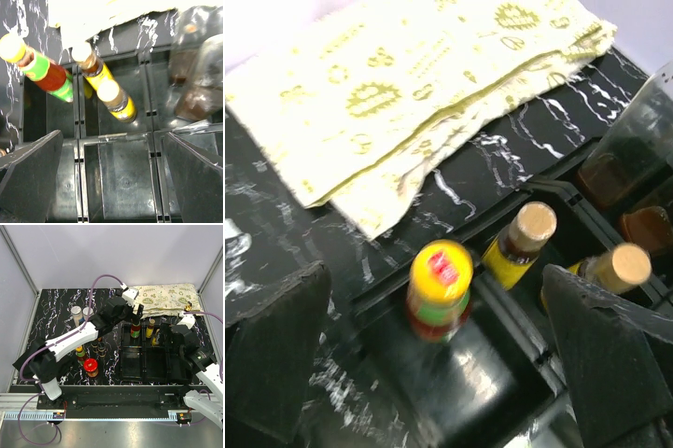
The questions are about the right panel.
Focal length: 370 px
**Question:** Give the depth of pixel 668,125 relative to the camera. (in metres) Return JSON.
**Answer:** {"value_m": 0.278}

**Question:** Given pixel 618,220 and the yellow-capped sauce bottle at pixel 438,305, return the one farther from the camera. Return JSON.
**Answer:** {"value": "pixel 618,220"}

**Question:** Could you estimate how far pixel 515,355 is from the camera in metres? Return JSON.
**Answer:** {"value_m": 0.334}

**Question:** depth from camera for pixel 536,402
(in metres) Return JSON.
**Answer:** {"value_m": 0.295}

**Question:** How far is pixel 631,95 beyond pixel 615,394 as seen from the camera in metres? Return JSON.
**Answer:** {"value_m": 0.418}

